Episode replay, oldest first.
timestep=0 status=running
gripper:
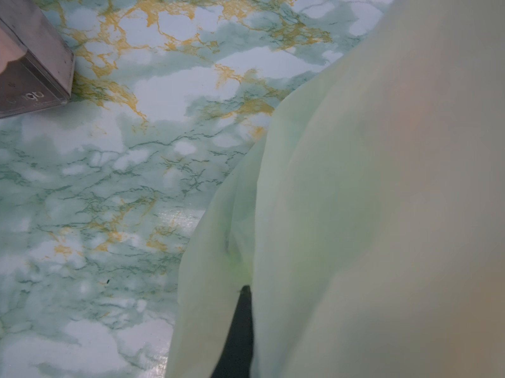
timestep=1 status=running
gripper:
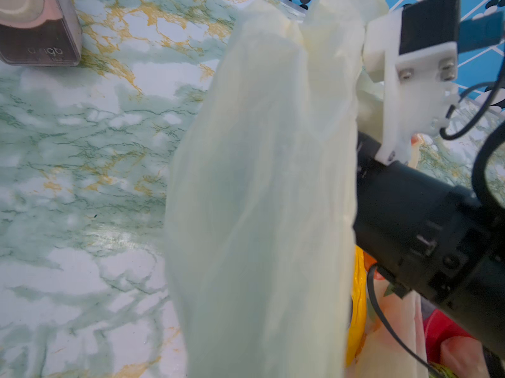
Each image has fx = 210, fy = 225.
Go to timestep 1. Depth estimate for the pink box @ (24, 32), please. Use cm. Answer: 15.8
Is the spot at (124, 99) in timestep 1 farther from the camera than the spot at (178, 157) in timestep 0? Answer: Yes.
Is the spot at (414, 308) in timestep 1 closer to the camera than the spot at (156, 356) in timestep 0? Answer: No.
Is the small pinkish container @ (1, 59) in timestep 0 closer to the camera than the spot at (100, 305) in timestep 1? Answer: Yes.
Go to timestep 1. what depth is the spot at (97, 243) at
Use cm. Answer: 18.9
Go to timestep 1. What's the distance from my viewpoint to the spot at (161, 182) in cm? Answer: 21.5
